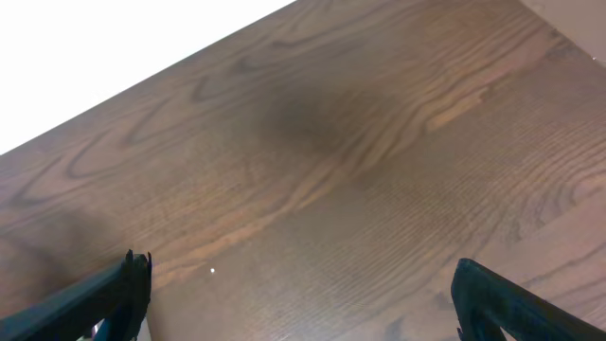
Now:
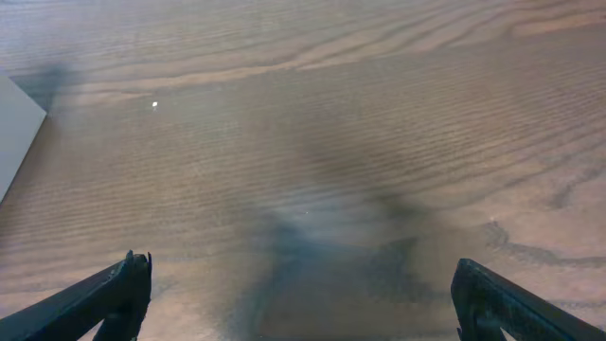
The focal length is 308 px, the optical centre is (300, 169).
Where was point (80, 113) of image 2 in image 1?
[166, 293]
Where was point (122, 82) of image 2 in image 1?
[179, 258]
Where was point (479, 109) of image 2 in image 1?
[417, 210]
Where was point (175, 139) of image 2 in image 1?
[241, 295]
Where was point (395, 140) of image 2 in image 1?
[374, 252]
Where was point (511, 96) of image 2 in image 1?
[434, 192]
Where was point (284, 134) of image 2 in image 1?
[307, 269]
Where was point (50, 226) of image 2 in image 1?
out of view
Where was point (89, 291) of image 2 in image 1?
on the gripper
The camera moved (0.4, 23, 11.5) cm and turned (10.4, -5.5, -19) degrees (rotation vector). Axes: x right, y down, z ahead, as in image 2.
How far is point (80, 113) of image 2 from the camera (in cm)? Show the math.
Match in image 1: (166, 293)
Lens distortion: small
Corrected for the turn = (166, 293) rotated by (-10.4, 5.5, 19) degrees = (148, 306)
Disparity in y = 306 - 113 = 193 px
Pixels from centre = 306 - 169 = 137 px
Depth = (focal length * move down - pixels from centre * move ahead) / disparity = (308 * 23 - 137 * 11.5) / 193 = (7084 - 1575.5) / 193 = 5508.5 / 193 = 28.5 cm
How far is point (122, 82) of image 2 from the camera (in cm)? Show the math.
Match in image 1: (179, 258)
Lens distortion: small
Corrected for the turn = (179, 258) rotated by (-10.4, 5.5, 19) degrees = (174, 275)
Disparity in y = 275 - 82 = 193 px
Pixels from centre = 275 - 169 = 106 px
Depth = (focal length * move down - pixels from centre * move ahead) / disparity = (308 * 23 - 106 * 11.5) / 193 = (7084 - 1219) / 193 = 5865 / 193 = 30.4 cm
